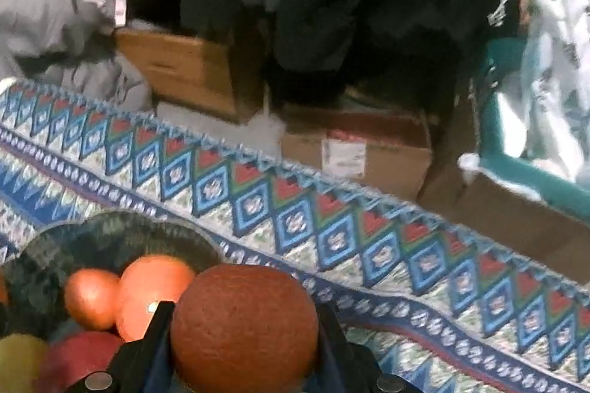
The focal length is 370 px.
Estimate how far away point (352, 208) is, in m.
0.270
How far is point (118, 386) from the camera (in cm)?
7.4
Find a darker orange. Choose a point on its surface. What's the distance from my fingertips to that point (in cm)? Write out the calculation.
Where the fingertips would meet: pixel (246, 322), depth ≈ 12.9 cm
Darker orange: pixel (245, 332), depth ≈ 9.0 cm
Ahead = object depth − fingertip depth = 9.0 − 12.9 = -3.9 cm
Right of the fingertips ≈ -0.1 cm
Down from the fingertips ≈ -0.8 cm
Straight-line distance = √(ahead² + right² + down²) = √((-3.9)² + (-0.1)² + (-0.8)²) = 4.0 cm
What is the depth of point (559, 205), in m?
0.314
